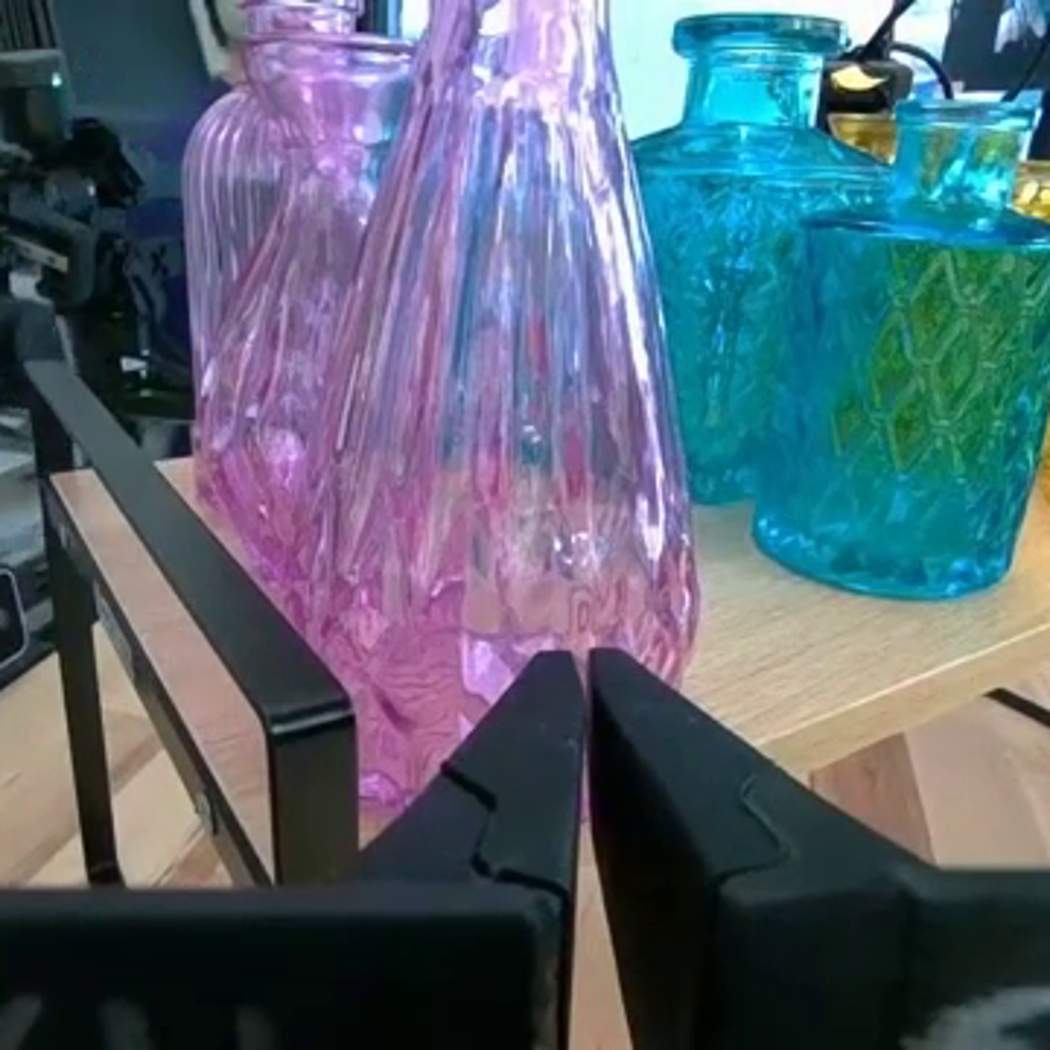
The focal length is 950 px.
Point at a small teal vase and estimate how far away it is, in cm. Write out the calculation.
Pixel: (937, 281)
Endpoints: (875, 594), (974, 102)
Span in the image = √((974 − 875)² + (594 − 102)²) = 502 px
Actual span ≈ 11.1 cm
Depth = focal length × actual span ÷ span in the image = 950 × 11.1 ÷ 502 = 21.0 cm
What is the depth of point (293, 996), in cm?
3.6
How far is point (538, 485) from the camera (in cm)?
12.6
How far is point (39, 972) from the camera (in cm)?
3.5
